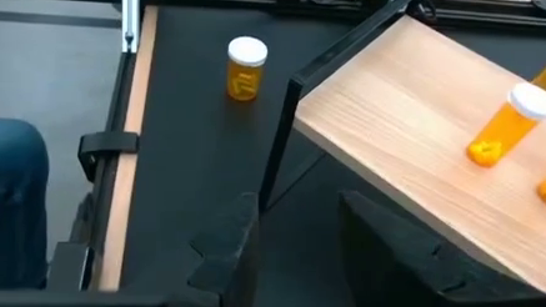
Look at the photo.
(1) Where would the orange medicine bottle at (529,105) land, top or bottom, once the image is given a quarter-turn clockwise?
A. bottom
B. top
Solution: A
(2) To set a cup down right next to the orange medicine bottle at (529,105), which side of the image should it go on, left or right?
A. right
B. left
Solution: A
